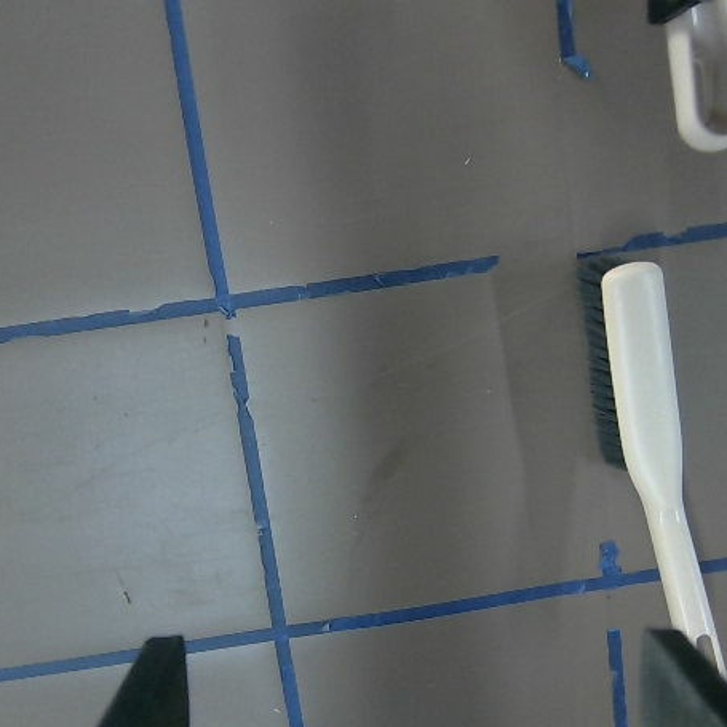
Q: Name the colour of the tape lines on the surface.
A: The tape lines are blue.
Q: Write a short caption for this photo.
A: A brush with a pale handle lies on a grey surface marked with a grid of tape.
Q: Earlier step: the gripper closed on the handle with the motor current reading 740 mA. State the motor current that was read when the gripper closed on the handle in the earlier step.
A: The motor current read 740 mA.
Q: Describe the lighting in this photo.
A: The lighting is fairly dim and uneven, with soft shadows on the surface.
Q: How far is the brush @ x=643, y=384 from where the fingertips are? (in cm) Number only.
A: 34.3
